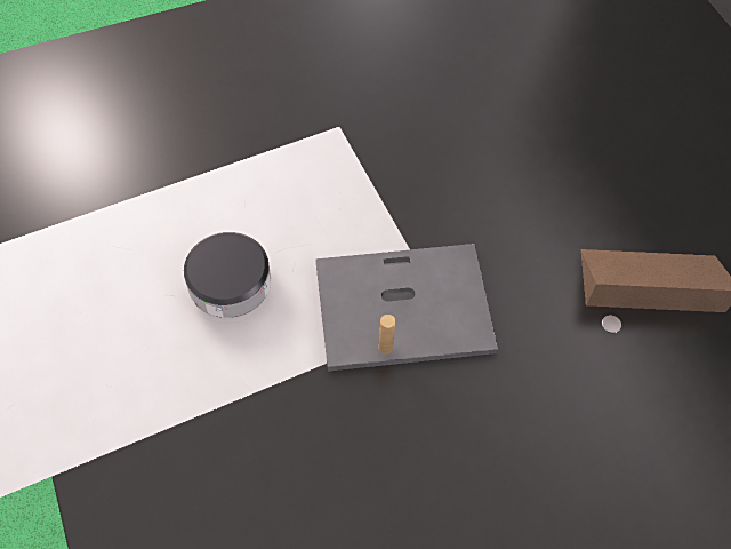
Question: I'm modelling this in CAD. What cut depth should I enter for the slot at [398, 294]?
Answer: 0.8 cm.

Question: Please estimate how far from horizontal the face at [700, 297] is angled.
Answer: 90°.

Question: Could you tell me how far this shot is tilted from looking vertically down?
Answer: 31°.

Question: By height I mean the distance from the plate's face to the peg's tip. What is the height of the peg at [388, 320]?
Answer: 5.6 cm.

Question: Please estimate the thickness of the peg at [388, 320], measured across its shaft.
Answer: 1.4 cm.

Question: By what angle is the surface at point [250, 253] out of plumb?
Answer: 90°.

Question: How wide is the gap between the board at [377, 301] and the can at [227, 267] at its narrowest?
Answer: 4.8 cm.

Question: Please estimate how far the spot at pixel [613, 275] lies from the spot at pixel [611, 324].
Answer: 5.0 cm.

